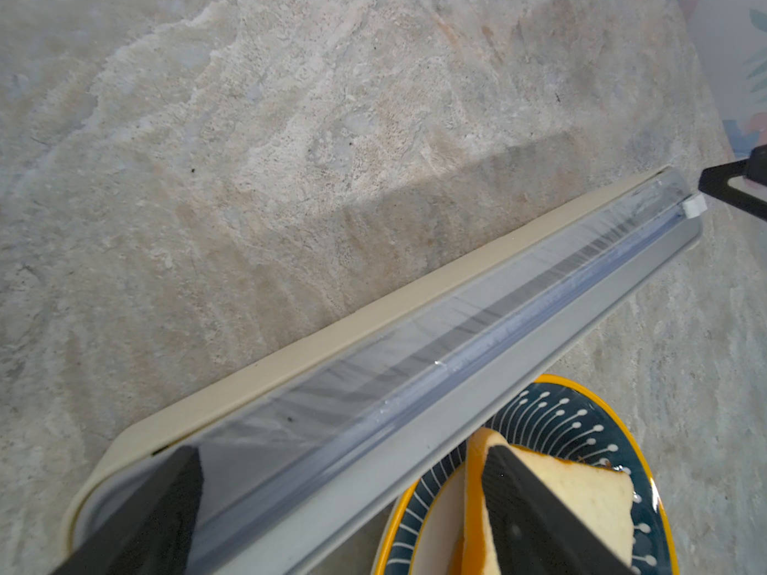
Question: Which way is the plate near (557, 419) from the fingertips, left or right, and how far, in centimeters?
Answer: Right 12.3 cm

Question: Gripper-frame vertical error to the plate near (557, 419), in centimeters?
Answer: Down 9.1 cm

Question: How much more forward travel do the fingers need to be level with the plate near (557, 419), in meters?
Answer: Around 0.087 m

